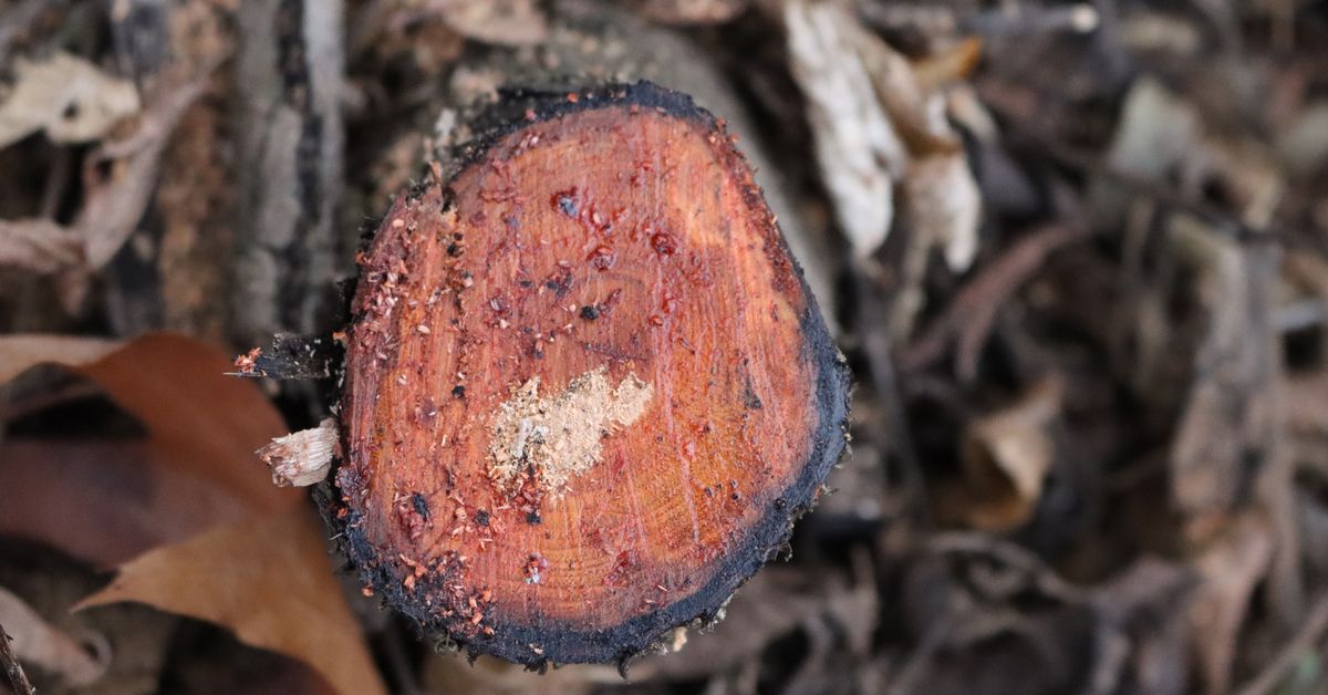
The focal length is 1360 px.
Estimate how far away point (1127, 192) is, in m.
0.360
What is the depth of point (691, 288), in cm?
19.7
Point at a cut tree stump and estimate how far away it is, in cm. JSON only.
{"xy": [582, 382], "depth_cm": 19.4}
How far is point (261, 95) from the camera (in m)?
0.252
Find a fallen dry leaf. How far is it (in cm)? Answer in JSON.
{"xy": [1005, 462], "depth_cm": 31.5}
